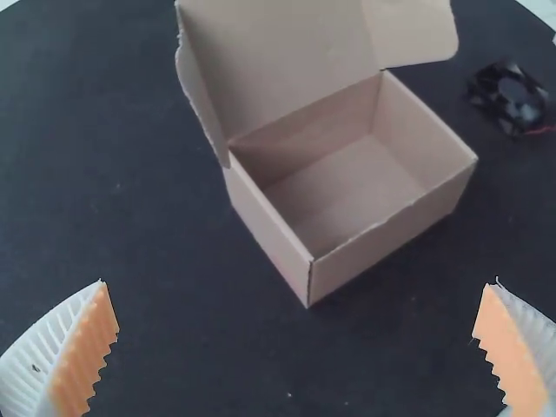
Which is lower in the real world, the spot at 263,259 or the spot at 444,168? It's the spot at 263,259.
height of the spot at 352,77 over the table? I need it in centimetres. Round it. Its height is 10 centimetres.
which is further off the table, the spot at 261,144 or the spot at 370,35 The spot at 370,35 is higher.
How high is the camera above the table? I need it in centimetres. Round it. The camera is at 38 centimetres.
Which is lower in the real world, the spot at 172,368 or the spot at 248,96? The spot at 172,368 is lower.
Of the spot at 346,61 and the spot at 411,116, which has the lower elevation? It's the spot at 411,116.
